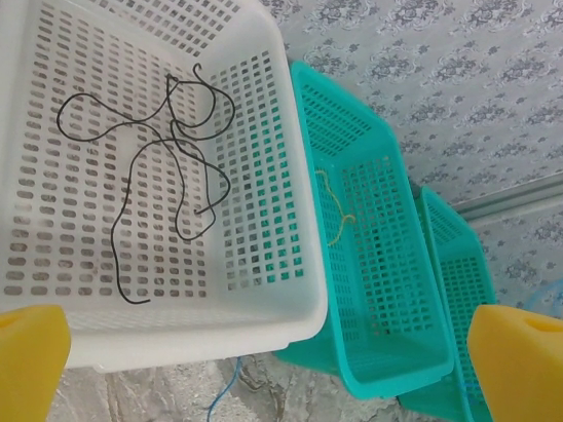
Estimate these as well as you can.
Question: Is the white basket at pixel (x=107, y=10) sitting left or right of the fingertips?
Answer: Left.

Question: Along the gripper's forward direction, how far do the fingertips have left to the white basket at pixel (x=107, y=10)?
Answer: Approximately 35.0 cm.

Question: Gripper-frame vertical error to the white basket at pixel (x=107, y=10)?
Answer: 4.9 cm up.

